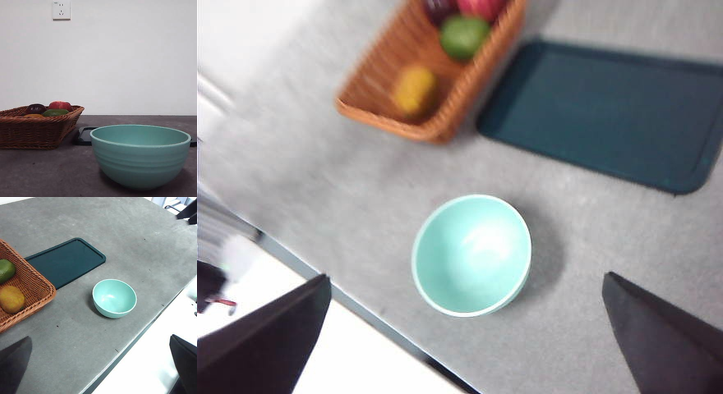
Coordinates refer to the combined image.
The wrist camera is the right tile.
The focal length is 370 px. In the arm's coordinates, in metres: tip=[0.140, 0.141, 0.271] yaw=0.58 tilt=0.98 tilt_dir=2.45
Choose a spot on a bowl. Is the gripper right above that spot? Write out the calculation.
Bowl: at (472, 255)
Going straight down, the gripper lands at: (579, 371)
Offset right in the image: about -0.096 m
Offset up in the image: about 0.117 m
Image right, in the arm's axes = (cos(yaw), sin(yaw)) = (cos(0.58), sin(0.58)) = (0.836, 0.548)
Image up, in the arm's axes = (-sin(yaw), cos(yaw)) = (-0.548, 0.836)
Move = offset right * image right + offset up * image up = -0.096 * (0.836, 0.548) + 0.117 * (-0.548, 0.836) = (-0.144, 0.045) m
Goal = tip + move = (0.140, 0.141) + (-0.144, 0.045) = (-0.004, 0.186) m
Length of the move = sqrt((-0.144)^2 + 0.045^2) = 0.151 m
Lined up (within 0.02 m)? 0.151 >= 0.02, so no
